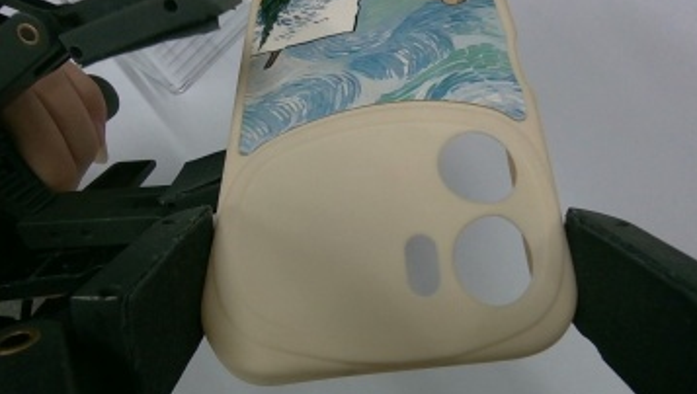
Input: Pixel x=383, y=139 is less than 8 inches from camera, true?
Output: Yep.
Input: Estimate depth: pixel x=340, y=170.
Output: Approximately 3.4 inches.
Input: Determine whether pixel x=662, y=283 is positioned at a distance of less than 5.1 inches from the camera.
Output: Yep.
